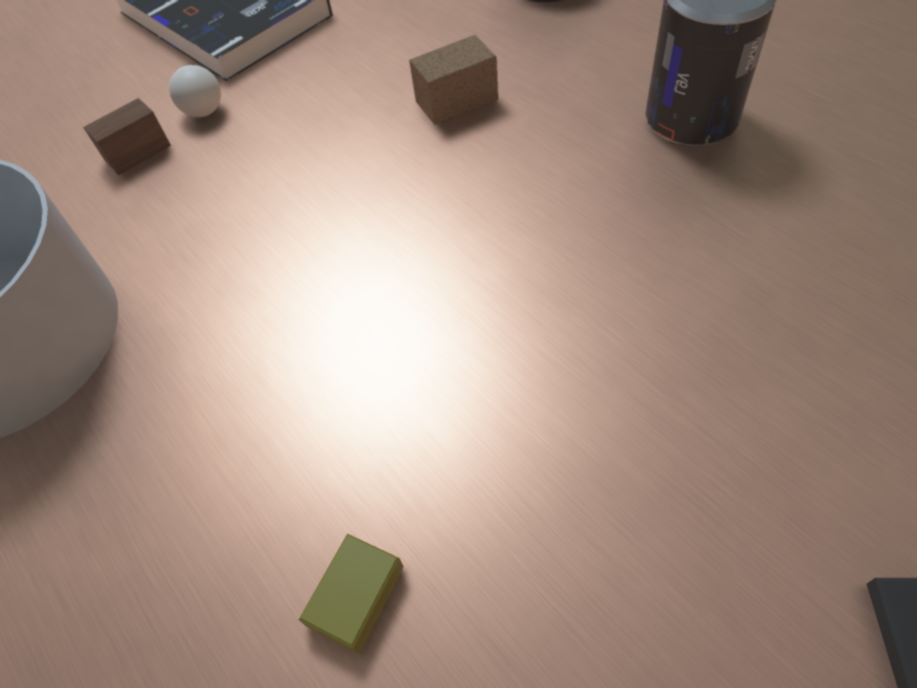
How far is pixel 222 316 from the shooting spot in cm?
49.5

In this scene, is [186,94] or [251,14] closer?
[186,94]

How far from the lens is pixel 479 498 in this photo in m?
0.40

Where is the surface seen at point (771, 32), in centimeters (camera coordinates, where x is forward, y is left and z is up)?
(62.5, -28.0, 27.8)

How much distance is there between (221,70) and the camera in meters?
0.65

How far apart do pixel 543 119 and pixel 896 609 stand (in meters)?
0.42

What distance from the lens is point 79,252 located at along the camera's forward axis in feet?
1.52

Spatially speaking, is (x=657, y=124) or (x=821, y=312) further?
(x=657, y=124)

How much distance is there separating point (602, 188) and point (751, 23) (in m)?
0.14

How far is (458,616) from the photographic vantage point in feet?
1.21

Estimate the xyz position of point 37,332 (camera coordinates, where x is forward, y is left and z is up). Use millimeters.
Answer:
(425, 256, 7)

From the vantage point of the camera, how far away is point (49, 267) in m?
0.42

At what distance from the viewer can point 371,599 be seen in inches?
14.12

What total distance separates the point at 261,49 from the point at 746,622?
2.037 feet

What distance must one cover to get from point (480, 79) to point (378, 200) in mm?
138

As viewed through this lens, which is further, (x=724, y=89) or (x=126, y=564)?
(x=724, y=89)

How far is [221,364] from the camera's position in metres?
0.47
